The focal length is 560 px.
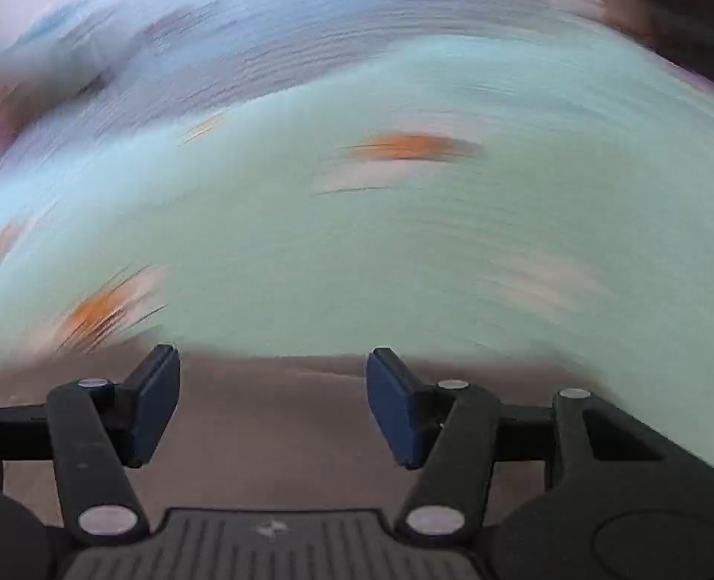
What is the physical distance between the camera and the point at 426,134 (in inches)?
20.58

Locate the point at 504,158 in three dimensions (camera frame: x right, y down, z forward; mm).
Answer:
(120, -102, 429)

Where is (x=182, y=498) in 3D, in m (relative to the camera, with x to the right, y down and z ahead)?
(-0.076, 0.097, 0.235)

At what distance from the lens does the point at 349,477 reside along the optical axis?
227mm

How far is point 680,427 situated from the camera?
0.630 ft

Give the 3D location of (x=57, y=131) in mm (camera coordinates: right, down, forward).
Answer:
(-819, -427, 1331)

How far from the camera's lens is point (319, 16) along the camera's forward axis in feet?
7.49

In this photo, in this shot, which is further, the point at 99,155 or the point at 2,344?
the point at 99,155

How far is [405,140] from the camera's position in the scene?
1.720 ft

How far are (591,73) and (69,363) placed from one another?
1.795 feet

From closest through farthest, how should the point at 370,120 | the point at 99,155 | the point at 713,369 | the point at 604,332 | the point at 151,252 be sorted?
the point at 713,369
the point at 604,332
the point at 151,252
the point at 370,120
the point at 99,155

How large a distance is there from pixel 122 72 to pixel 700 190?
105.35 inches

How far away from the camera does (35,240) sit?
0.61m

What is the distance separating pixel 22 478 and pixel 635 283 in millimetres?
334

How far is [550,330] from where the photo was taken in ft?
0.86

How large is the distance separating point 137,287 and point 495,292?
0.915ft

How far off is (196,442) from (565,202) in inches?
10.52

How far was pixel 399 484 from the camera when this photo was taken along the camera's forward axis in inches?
8.57

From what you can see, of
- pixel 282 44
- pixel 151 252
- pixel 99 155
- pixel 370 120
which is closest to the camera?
pixel 151 252

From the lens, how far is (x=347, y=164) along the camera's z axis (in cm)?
51.7

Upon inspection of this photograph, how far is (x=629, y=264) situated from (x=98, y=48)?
272.1cm

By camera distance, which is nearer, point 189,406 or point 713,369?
point 713,369

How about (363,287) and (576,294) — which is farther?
(363,287)
